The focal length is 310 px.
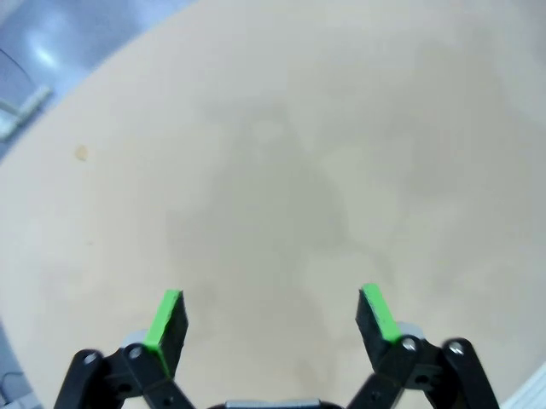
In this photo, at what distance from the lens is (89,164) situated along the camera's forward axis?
0.30 metres

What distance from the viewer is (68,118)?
1.023ft

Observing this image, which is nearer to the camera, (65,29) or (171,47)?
(171,47)

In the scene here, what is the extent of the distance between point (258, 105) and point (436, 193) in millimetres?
188

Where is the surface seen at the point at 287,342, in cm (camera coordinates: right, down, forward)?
(1.3, 11.8, 26.0)

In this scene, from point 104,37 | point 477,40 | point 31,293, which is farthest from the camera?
point 104,37

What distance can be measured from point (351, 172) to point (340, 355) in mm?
166

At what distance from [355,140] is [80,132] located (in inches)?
11.98

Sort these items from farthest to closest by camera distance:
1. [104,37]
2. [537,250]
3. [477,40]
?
[104,37]
[477,40]
[537,250]

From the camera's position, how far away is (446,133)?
26.5cm

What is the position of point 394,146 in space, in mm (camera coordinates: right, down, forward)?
(113, -60, 269)

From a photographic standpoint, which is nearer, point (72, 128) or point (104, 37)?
point (72, 128)

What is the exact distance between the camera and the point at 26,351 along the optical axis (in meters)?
0.28

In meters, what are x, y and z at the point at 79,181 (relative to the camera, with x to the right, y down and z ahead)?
(-0.216, -0.033, 0.299)

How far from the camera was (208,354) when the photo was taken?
10.46 inches

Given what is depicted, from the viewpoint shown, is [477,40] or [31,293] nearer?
[477,40]

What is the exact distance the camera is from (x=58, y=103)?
31.7 cm

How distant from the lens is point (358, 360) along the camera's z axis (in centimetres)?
25.2

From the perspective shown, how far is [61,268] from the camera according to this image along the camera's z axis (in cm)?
29.0

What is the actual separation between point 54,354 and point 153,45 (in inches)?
15.42

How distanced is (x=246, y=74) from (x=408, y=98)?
0.16 m

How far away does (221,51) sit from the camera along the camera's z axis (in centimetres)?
29.8

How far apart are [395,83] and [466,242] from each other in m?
0.17
